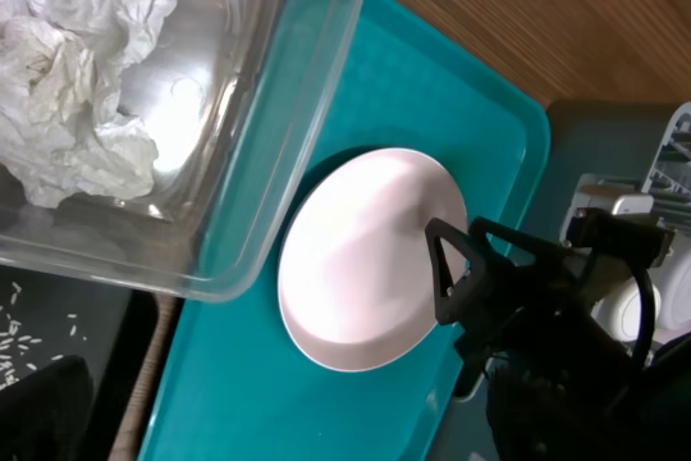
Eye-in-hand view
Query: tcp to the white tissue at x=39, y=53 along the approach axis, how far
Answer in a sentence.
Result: The axial distance from the jaws to the white tissue at x=39, y=53 is 0.118 m.
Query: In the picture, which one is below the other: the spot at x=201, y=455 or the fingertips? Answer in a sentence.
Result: In the picture, the spot at x=201, y=455 is below the fingertips.
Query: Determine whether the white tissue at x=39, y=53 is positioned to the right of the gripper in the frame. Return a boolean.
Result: False
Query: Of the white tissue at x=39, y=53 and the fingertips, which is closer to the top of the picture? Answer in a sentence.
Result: The white tissue at x=39, y=53 is closer to the top edge than the fingertips.
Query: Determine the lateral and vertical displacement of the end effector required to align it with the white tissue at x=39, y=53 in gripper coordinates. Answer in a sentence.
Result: The sideways and vertical offset from the gripper's axis to the white tissue at x=39, y=53 is 0.106 m left and 0.063 m up.
